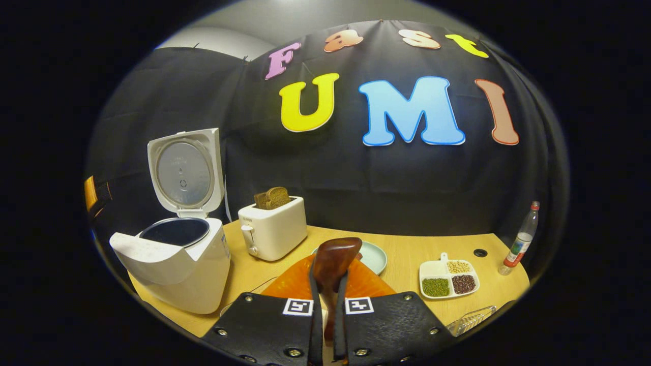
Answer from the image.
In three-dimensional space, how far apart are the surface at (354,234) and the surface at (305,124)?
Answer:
53.5 centimetres
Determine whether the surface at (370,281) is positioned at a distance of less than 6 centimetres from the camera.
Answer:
no
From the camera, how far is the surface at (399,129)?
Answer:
47.1 centimetres
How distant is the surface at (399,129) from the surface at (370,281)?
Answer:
52.2 centimetres
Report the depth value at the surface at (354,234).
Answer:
57.7 centimetres
